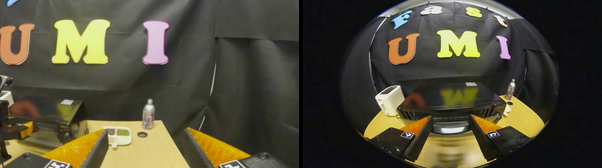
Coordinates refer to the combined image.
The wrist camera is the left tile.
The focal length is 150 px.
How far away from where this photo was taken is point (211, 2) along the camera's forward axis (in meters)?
0.83

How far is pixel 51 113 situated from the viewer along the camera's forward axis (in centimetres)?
46.5

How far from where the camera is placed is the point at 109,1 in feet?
2.38

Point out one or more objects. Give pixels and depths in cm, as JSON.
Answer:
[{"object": "metal bottle", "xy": [148, 114], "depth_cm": 73.2}, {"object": "small black cap", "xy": [142, 134], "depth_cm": 70.4}, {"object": "oven", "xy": [54, 113], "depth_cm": 47.6}]

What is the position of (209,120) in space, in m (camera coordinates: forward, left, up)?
(0.982, -0.447, -0.309)

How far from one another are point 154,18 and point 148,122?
68.9 centimetres

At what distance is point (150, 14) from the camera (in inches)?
31.27

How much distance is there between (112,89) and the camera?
85.6 centimetres

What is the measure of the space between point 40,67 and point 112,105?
53.3 cm

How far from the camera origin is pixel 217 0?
0.82 metres

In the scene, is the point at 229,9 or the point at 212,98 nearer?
the point at 229,9

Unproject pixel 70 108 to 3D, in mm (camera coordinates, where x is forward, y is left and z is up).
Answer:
(539, 330, -122)

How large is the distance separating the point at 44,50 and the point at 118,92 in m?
0.56

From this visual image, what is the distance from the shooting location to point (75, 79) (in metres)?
0.79

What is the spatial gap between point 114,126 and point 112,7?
78.3 centimetres

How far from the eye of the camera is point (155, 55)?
2.793 ft

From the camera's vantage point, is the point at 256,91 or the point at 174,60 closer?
the point at 256,91

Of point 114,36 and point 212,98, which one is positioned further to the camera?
point 212,98
